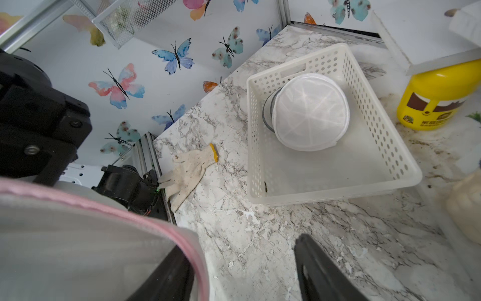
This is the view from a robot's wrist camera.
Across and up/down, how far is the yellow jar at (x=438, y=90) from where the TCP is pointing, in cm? right by 28.0, up by 5.1
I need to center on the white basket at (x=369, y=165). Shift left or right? right
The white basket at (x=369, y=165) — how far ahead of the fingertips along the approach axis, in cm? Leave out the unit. 21.6
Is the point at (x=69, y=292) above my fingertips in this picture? no
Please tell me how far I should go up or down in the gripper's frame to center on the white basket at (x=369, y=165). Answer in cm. down by 8.3
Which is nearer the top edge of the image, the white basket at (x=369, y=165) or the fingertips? the white basket at (x=369, y=165)
